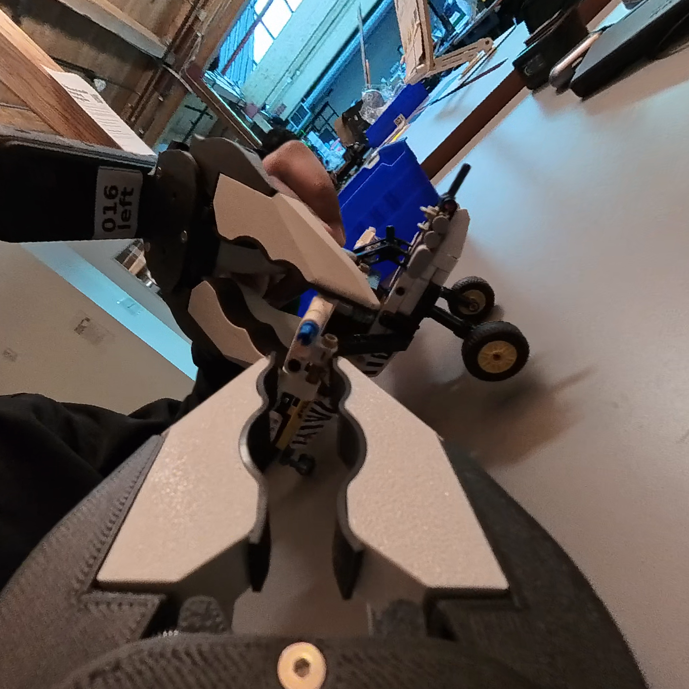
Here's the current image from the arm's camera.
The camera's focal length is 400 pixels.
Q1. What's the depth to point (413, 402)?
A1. Point (413, 402) is at a depth of 28.0cm.

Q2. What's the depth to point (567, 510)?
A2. Point (567, 510) is at a depth of 15.2cm.

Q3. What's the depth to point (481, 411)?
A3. Point (481, 411) is at a depth of 22.6cm.

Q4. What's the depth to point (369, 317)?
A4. Point (369, 317) is at a depth of 20.9cm.

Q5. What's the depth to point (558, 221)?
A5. Point (558, 221) is at a depth of 32.1cm.

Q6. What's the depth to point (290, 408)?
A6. Point (290, 408) is at a depth of 20.4cm.

